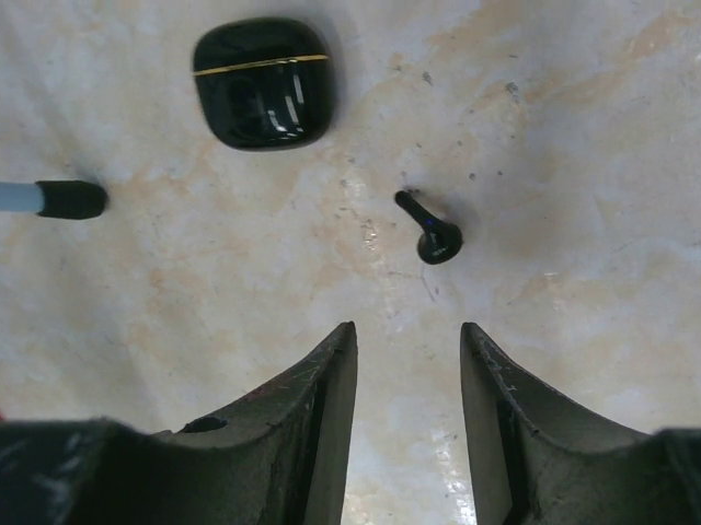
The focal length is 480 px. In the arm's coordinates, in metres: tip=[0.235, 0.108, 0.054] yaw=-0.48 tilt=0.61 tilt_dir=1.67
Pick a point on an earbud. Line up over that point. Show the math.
Earbud: pixel (443, 240)
Where the gripper would land: (452, 279)
Error right in the picture: about 0.000 m
Error up in the picture: about 0.020 m
Picture right, in the arm's axes = (cos(yaw), sin(yaw)) = (cos(-0.48), sin(-0.48)) = (0.887, -0.462)
Picture up, in the arm's axes = (-sin(yaw), cos(yaw)) = (0.462, 0.887)
Move = error right * picture right + error up * picture up = 0.000 * (0.887, -0.462) + 0.020 * (0.462, 0.887) = (0.009, 0.018) m
Target = tip + move = (0.235, 0.108) + (0.009, 0.018) = (0.244, 0.126) m
Distance to move = sqrt(0.009^2 + 0.018^2) = 0.02012 m
Already lined up (within 0.02 m)? 0.02012 >= 0.02, so no
